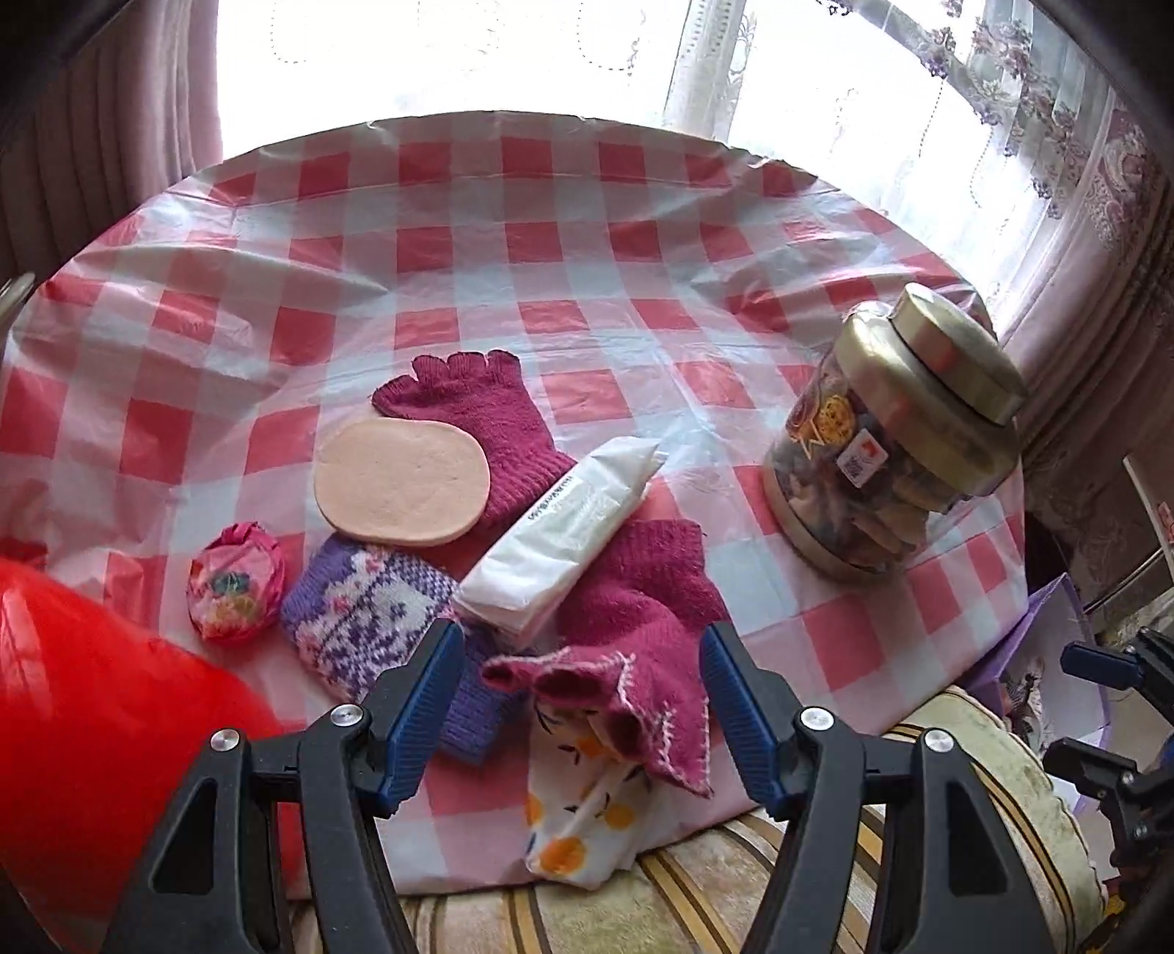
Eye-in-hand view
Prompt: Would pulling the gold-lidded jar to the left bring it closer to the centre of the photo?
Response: Yes.

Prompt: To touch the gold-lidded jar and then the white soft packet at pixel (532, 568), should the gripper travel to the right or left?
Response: Left.

